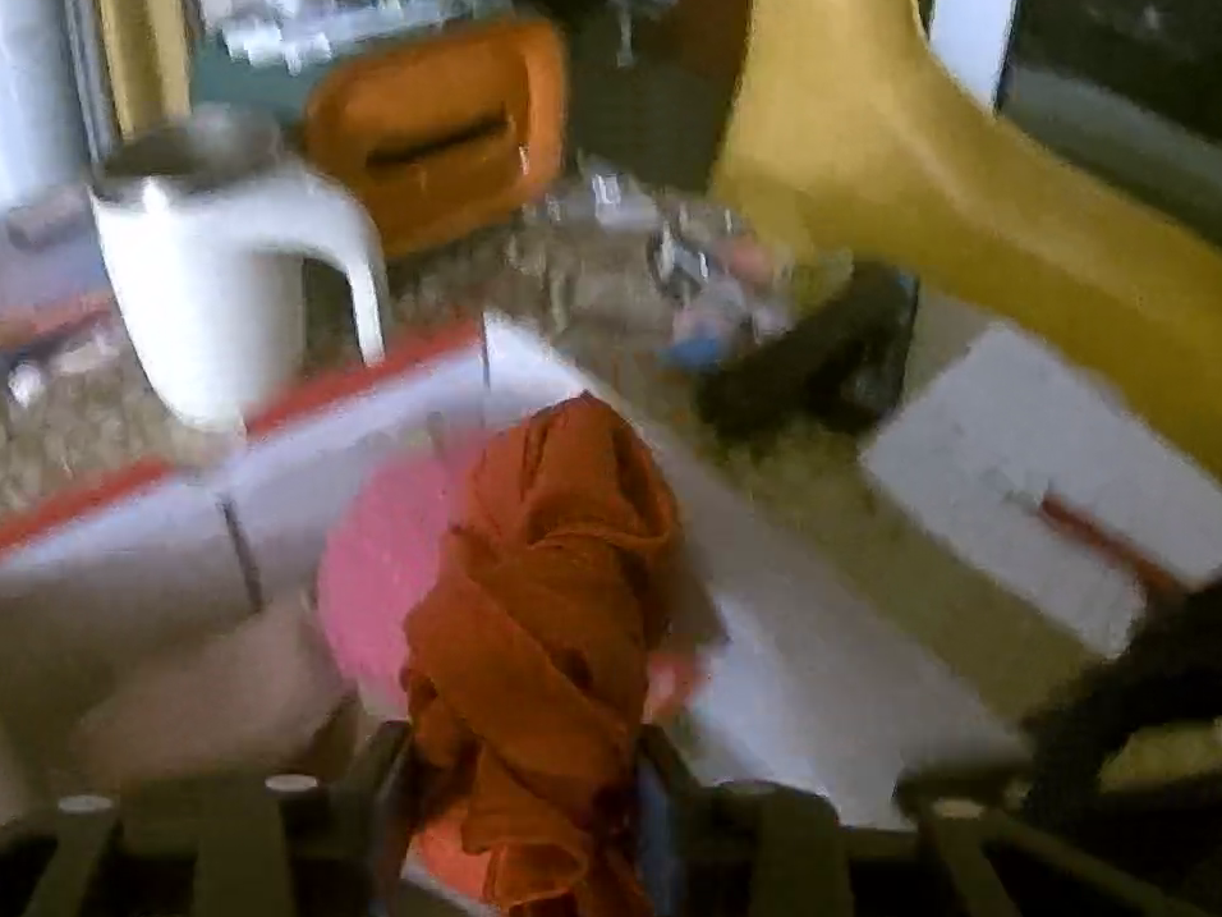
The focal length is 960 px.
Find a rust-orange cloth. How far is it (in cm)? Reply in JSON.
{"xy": [538, 623], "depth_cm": 14.0}
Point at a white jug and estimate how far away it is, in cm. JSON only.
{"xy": [205, 214], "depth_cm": 37.0}
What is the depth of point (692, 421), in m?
0.460
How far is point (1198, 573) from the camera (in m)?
0.394
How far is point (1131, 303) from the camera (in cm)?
76.5
